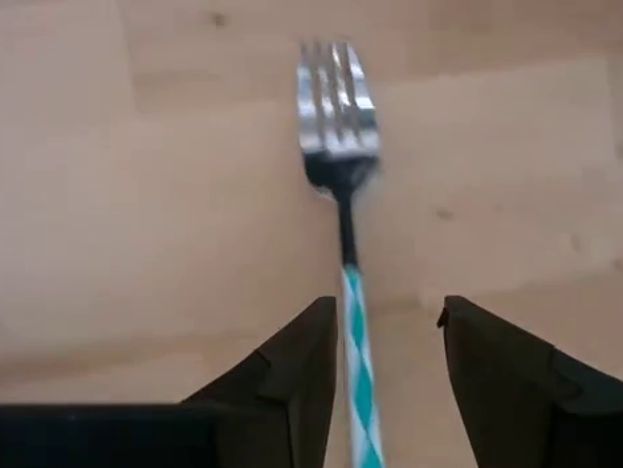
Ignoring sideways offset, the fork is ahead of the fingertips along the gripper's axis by 6.5 cm.
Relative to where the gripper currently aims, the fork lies 1.3 cm to the left and 3.9 cm up.
